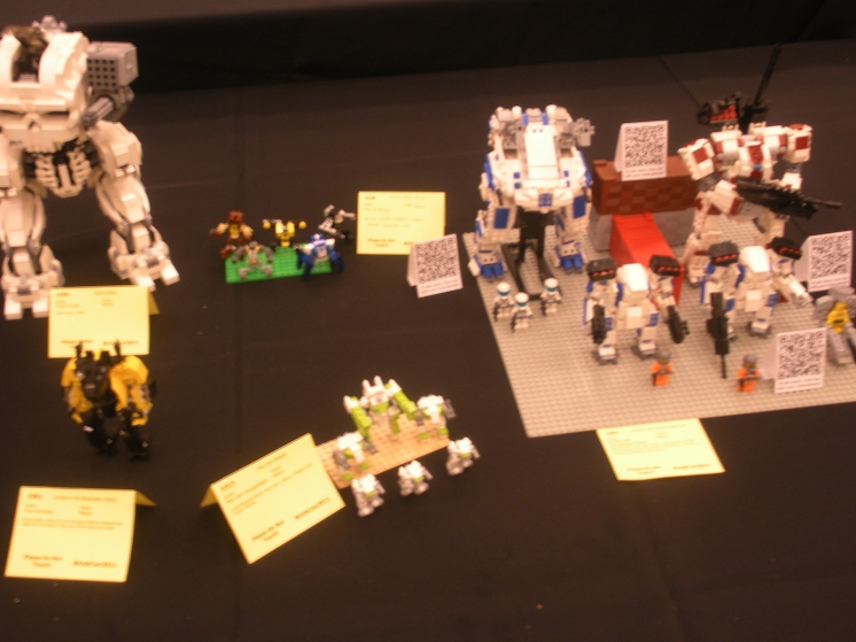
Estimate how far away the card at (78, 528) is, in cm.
99.9
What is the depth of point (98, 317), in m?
1.21
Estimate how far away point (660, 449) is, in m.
1.09
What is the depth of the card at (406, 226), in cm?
139.4
